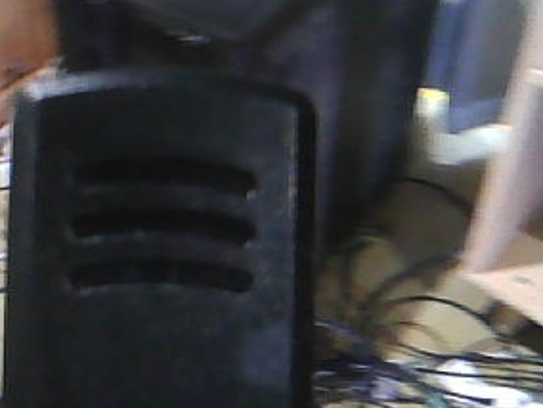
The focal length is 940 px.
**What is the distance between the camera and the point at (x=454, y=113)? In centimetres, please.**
159.9

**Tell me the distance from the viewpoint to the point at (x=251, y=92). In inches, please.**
3.8

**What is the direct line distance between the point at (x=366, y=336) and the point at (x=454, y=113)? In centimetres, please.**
47.6

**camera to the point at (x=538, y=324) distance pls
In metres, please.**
1.305

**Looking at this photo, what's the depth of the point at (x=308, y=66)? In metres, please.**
1.006

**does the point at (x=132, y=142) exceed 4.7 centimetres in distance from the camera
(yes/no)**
yes

